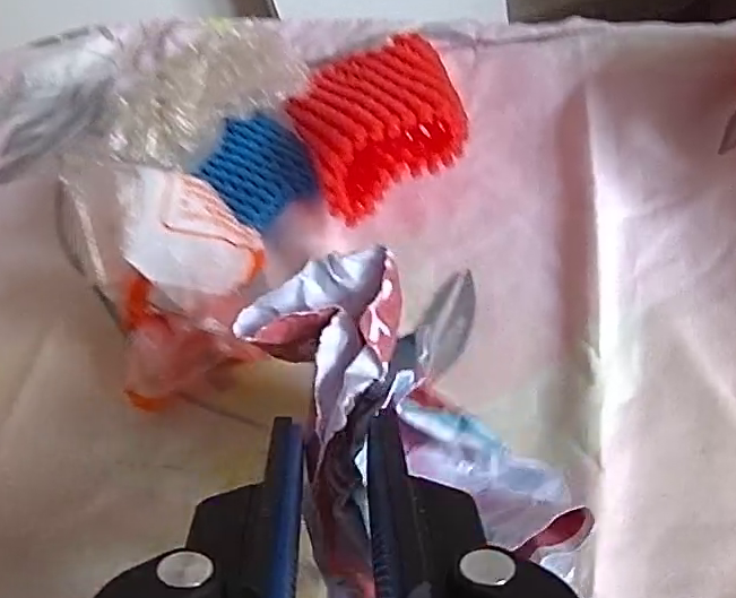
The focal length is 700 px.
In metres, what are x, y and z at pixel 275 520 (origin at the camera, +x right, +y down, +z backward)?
(-0.012, 0.030, -0.089)

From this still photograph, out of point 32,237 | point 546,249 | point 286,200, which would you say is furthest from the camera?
point 32,237

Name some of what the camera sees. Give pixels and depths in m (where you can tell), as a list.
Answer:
- crumpled wrapper (363, 371): 0.124 m
- red net (380, 128)

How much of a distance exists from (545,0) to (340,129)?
1.007 metres

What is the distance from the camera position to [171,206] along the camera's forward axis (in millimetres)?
193

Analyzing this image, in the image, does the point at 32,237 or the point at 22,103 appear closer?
the point at 32,237

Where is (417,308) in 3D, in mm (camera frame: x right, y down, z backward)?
(16, 3, -224)

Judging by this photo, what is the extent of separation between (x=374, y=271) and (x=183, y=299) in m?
0.084

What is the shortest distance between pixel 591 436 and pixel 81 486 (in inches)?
6.09

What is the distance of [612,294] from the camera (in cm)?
20.7

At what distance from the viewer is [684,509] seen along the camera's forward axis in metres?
0.162

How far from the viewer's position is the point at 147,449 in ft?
0.687

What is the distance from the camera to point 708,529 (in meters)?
0.157

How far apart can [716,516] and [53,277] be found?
0.258 metres

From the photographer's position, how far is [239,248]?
211 mm

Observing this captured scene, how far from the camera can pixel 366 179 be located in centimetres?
22.6

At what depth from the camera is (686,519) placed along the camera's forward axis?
160mm
